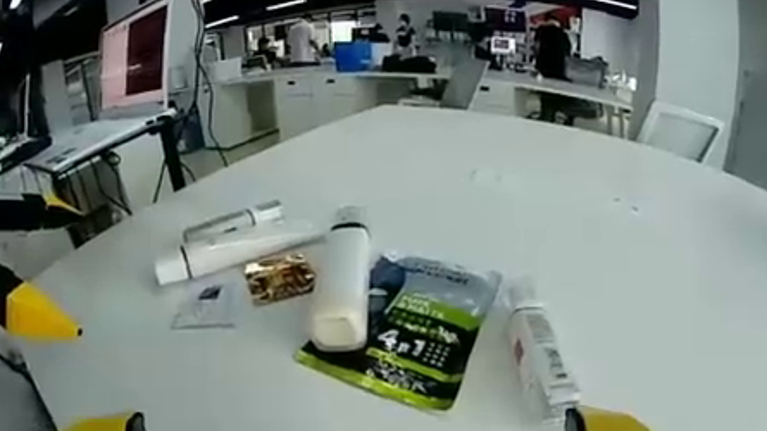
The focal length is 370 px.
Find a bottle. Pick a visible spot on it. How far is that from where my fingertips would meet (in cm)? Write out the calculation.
Where the fingertips would meet: pixel (385, 403), depth: about 12.8 cm
Bottle: pixel (338, 306), depth: about 24.7 cm
Forward = object depth - fingertip depth = 24.7 - 12.8 = 11.9 cm
Right of the fingertips: about -2.2 cm
Down from the fingertips: about -2.0 cm
Total distance = sqrt(forward^2 + right^2 + down^2) = sqrt(11.9^2 + (-2.2)^2 + (-2.0)^2) = 12.3 cm
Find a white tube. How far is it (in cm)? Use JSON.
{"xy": [212, 254], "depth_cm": 34.7}
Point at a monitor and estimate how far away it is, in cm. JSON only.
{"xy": [131, 42], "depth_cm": 56.7}
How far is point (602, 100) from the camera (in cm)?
183.6
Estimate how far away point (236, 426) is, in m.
0.207
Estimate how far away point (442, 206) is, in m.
0.459
